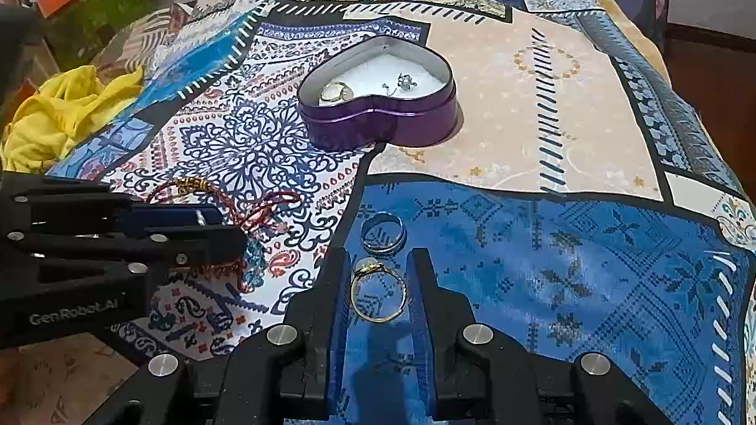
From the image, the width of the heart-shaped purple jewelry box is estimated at 10cm.
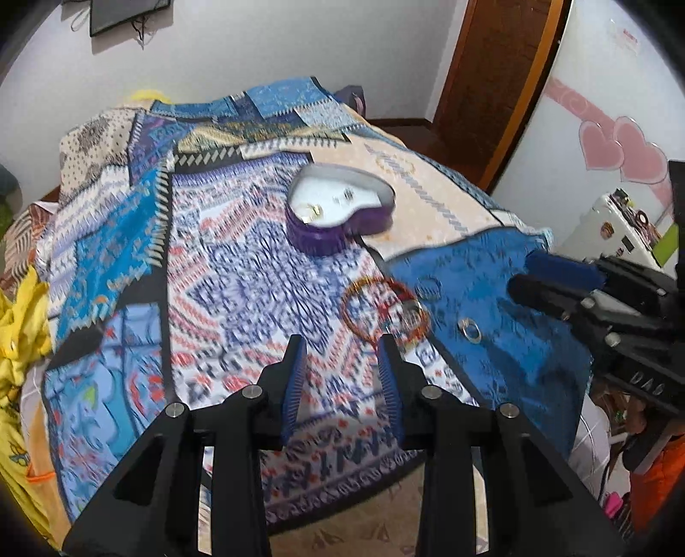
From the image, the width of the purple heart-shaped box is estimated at 10cm.
